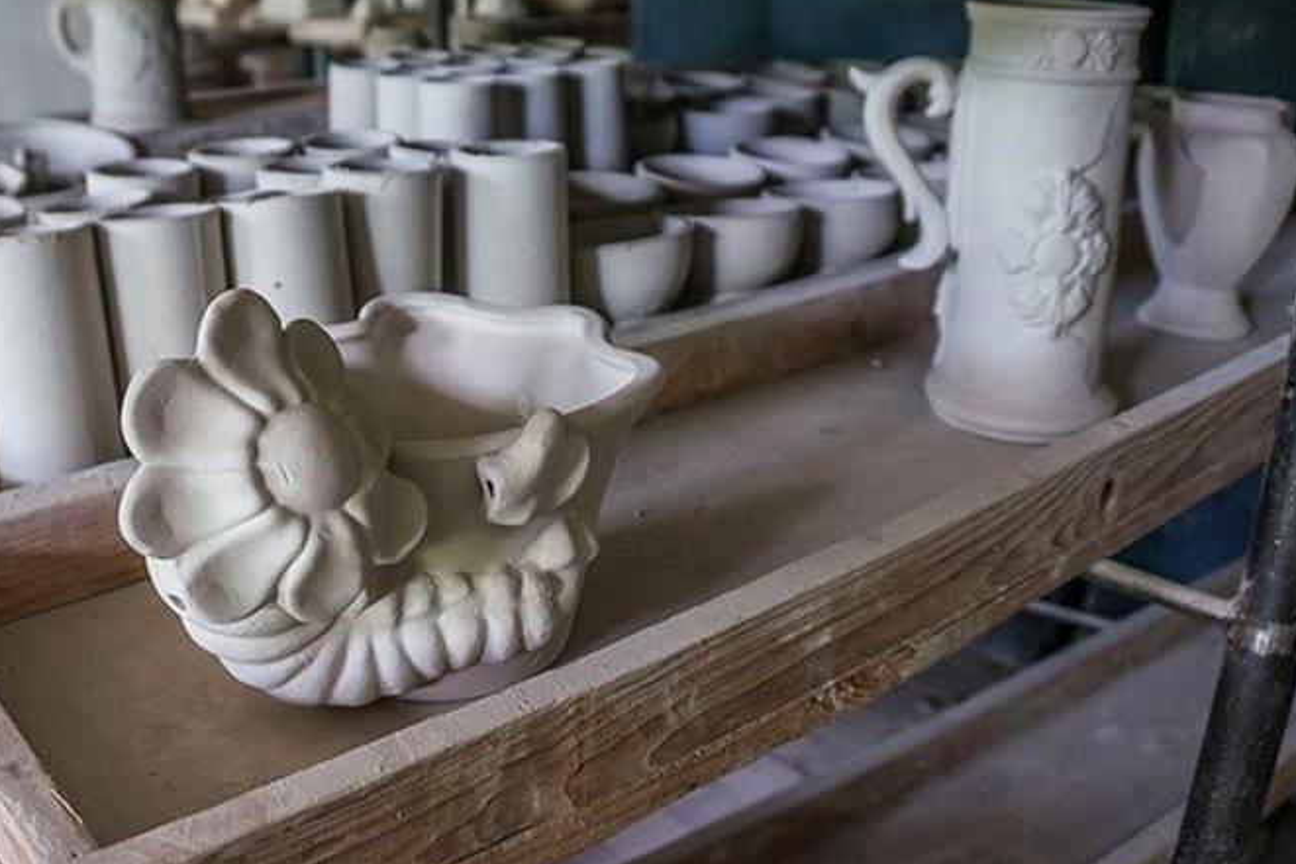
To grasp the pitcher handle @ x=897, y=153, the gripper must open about 1.9in.
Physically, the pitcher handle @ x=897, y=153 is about 4.5in in length.
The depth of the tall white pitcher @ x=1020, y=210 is 44.7in.
